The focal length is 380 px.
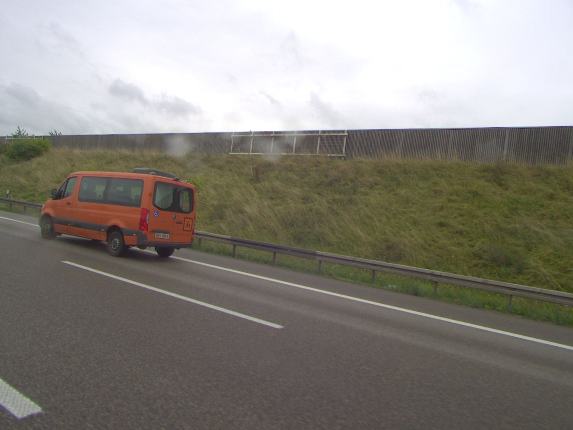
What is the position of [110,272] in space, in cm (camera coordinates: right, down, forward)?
(-386, 122, 830)

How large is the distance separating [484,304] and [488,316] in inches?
89.1

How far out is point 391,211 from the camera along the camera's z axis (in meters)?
19.2

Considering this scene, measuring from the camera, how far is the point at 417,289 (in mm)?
11529

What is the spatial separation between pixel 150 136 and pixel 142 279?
109ft

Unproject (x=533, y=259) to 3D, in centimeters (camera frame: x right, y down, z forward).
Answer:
(935, 161, 1422)

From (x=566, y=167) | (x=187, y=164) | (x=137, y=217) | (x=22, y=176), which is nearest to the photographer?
(x=137, y=217)

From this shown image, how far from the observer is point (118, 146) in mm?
40826

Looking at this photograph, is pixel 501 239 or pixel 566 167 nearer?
pixel 501 239

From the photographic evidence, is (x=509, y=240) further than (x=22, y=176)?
No

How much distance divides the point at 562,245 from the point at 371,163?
38.8 ft

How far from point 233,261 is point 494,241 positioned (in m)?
10.8

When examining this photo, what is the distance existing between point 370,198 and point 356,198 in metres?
0.77

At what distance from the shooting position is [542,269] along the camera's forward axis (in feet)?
44.8

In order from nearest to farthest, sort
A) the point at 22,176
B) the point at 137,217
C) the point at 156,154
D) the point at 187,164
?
the point at 137,217 < the point at 187,164 < the point at 156,154 < the point at 22,176

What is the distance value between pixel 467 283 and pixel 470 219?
23.4ft

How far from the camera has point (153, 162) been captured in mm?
33936

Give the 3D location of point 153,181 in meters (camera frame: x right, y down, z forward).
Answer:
(-3.57, -0.87, 10.21)

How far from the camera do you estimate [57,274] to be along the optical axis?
7.27 meters

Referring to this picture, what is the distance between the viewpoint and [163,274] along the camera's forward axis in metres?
9.02

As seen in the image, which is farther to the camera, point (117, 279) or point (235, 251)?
point (235, 251)

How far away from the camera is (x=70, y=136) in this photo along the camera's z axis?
46.0 m

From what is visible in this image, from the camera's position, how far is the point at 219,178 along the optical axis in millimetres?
27318
